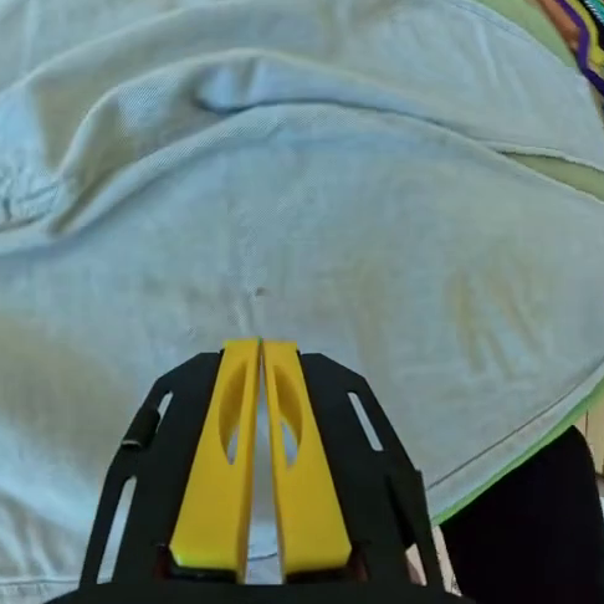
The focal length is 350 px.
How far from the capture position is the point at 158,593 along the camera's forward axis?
1.61 inches

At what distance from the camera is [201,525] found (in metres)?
0.059

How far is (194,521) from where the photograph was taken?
0.060 meters

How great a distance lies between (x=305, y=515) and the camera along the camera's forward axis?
0.064m

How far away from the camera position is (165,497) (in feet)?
0.208

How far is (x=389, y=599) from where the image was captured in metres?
0.044

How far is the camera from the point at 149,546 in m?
0.053
